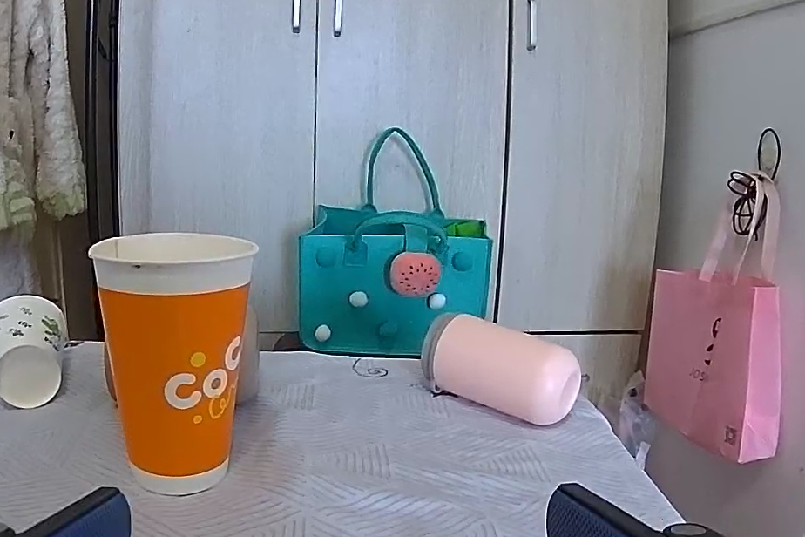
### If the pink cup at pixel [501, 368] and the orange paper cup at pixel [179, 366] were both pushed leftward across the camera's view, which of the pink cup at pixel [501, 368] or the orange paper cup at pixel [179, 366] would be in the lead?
The orange paper cup.

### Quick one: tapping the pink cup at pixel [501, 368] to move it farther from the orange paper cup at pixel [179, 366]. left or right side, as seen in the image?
Left.

